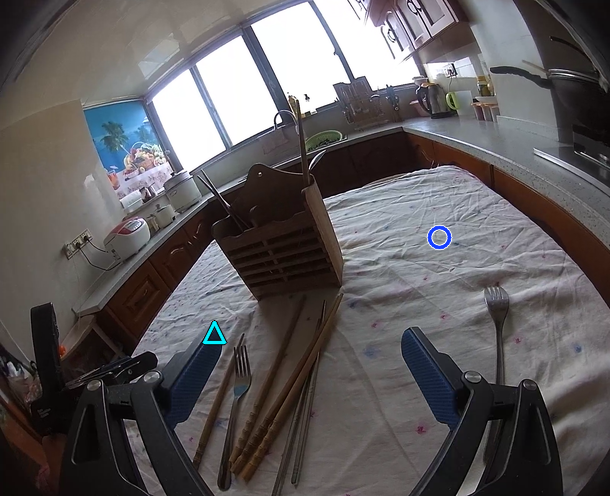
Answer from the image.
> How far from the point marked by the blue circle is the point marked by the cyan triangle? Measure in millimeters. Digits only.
323
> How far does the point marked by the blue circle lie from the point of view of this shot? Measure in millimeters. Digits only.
311
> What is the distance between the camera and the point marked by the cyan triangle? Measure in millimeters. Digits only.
107
